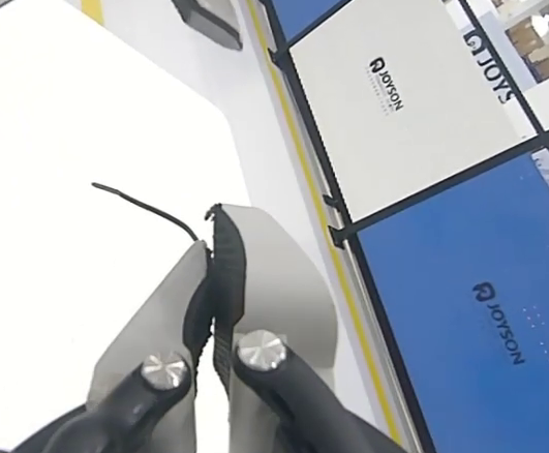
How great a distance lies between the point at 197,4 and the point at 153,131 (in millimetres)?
383

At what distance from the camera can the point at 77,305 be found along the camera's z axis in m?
0.34

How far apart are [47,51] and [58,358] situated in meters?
0.28

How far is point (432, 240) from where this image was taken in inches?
79.43

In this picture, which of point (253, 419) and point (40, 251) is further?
point (40, 251)

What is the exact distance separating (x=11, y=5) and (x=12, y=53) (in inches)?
2.18

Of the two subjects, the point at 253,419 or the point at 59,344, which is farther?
the point at 59,344

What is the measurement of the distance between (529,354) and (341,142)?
133.1 cm

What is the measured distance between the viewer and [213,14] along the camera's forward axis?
129 mm

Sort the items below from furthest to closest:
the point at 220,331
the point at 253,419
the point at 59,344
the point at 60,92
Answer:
the point at 60,92 → the point at 59,344 → the point at 220,331 → the point at 253,419

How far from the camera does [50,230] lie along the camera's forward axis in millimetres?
345

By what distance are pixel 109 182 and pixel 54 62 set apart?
4.92 inches

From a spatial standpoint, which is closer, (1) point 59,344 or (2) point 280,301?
(2) point 280,301

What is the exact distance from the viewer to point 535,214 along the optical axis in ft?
5.92

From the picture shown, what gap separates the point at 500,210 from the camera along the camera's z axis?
6.203 feet

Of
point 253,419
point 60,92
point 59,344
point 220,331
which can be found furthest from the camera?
point 60,92

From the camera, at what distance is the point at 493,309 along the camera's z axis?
1768mm

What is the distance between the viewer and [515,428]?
1.60m

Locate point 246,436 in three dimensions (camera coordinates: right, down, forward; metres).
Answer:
(-0.006, 0.041, 0.086)

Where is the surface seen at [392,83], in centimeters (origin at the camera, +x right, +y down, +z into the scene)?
(57.6, -71.5, 239.5)

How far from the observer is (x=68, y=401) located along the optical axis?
303 millimetres

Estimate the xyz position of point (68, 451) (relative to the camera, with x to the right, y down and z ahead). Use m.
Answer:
(-0.031, 0.033, 0.064)

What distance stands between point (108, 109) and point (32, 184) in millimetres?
135
